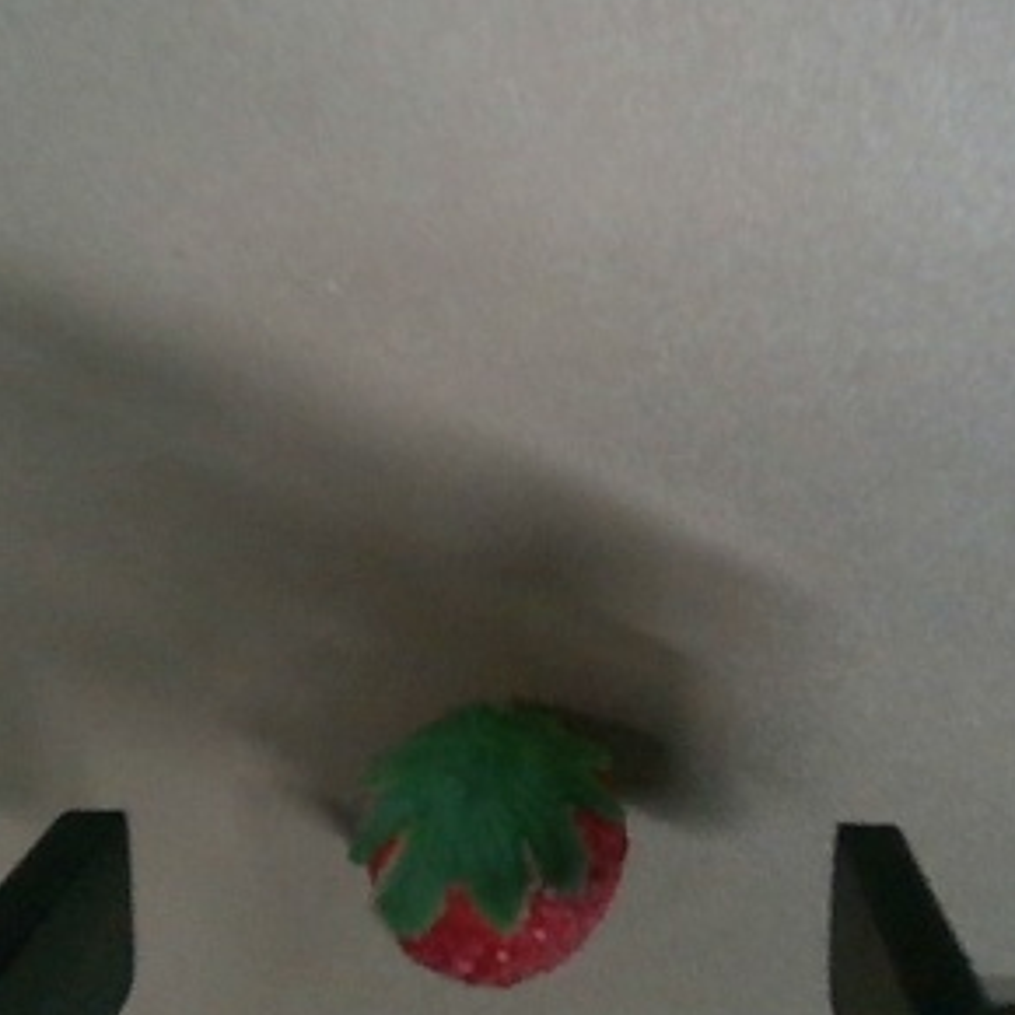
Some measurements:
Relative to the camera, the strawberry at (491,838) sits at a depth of 14.8 cm.
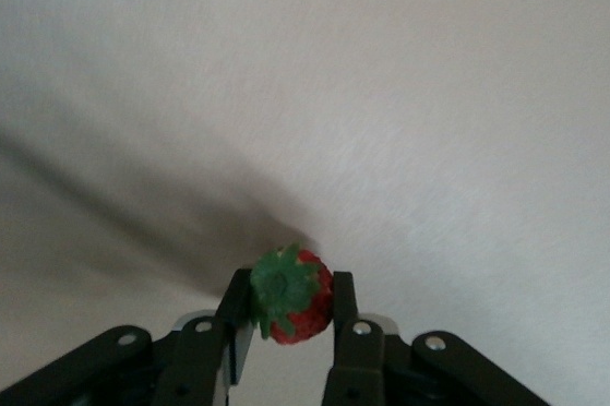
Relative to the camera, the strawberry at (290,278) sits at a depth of 13.8 cm.
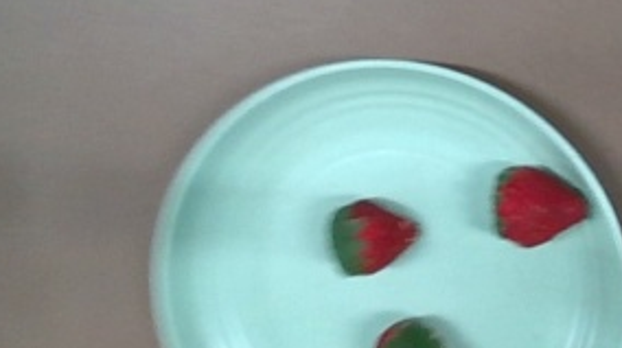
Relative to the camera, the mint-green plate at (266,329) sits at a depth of 38.1 cm.
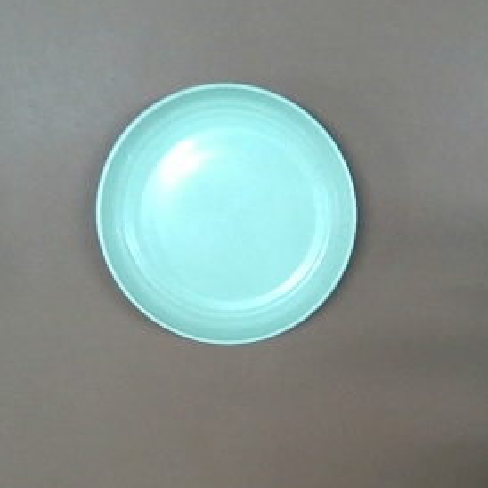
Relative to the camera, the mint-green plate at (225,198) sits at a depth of 54.4 cm.
